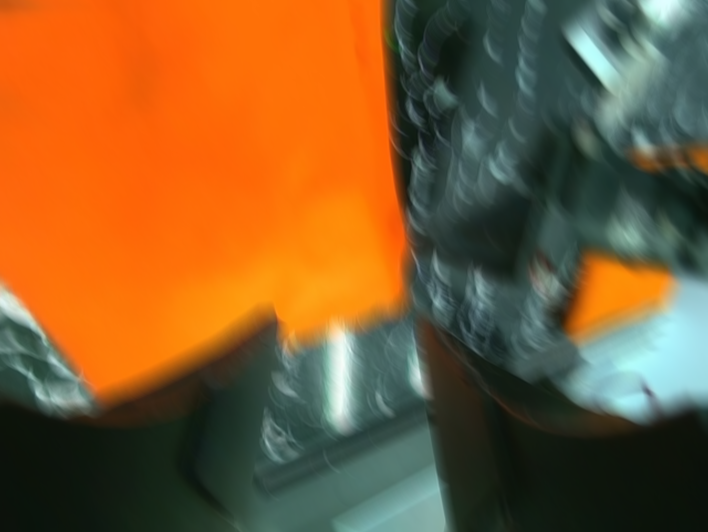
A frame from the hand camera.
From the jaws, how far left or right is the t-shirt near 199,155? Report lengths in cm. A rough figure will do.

Left by 8cm.

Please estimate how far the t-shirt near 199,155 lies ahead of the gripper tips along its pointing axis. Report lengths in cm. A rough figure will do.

Approx. 11cm.

